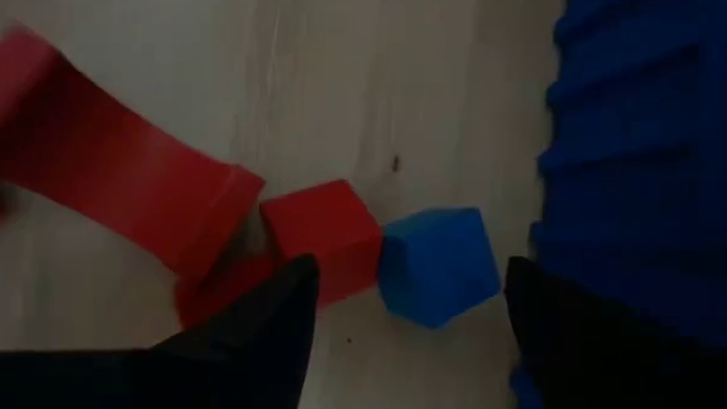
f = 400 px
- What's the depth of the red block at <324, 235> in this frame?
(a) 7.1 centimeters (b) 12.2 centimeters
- (b) 12.2 centimeters
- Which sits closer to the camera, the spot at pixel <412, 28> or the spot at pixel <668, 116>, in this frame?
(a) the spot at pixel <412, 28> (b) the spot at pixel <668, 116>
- (b) the spot at pixel <668, 116>
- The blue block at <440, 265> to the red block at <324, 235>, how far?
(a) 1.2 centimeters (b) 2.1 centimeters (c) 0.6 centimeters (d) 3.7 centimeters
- (d) 3.7 centimeters
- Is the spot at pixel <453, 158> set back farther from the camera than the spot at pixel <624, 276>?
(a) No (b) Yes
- (b) Yes
